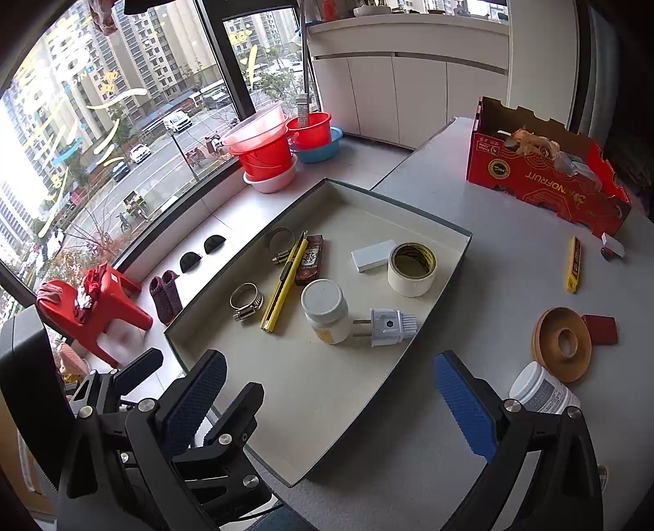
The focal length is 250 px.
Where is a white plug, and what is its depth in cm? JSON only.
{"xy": [391, 327], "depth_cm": 21.0}
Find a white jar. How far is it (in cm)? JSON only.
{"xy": [323, 301], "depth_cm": 18.2}
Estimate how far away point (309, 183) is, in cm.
131.8
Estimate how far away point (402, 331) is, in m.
0.206
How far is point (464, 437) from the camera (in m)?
0.159
